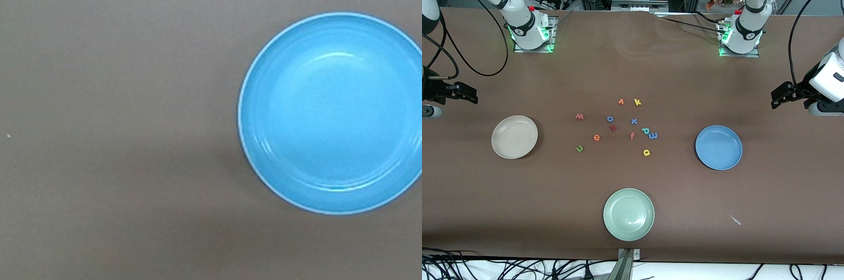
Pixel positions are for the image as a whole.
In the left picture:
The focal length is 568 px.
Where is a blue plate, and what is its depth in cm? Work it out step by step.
Pixel: (340, 116)
Edges: (340, 13), (340, 215)
Span in the image = 215 - 13 = 202 px
Physical span ≈ 19.8 cm
Depth = focal length · physical span / span in the image = 568 · 19.8 / 202 = 55.7 cm
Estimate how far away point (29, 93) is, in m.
0.557
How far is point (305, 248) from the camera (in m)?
0.587
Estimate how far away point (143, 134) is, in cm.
56.6
